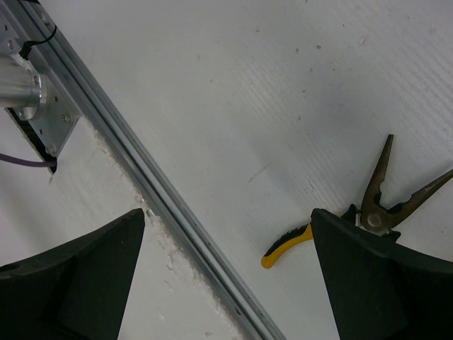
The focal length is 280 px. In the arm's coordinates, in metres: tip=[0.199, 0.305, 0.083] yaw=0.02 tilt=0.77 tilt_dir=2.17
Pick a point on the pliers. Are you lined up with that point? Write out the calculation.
Pliers: at (379, 219)
Where the gripper would land if it went straight down: (281, 177)
Offset right in the picture: about 0.075 m
Offset up in the picture: about -0.019 m
Picture right, in the arm's axes = (cos(yaw), sin(yaw)) = (cos(0.02), sin(0.02)) = (1.000, 0.020)
Picture up, in the arm's axes = (-sin(yaw), cos(yaw)) = (-0.020, 1.000)
Move = offset right * picture right + offset up * picture up = 0.075 * (1.000, 0.020) + (-0.019) * (-0.020, 1.000) = (0.075, -0.017) m
New position = tip + move = (0.199, 0.305) + (0.075, -0.017) = (0.274, 0.288) m
Distance to move = sqrt(0.075^2 + (-0.017)^2) = 0.077 m
Lined up (within 0.02 m)? 0.077 >= 0.02, so no
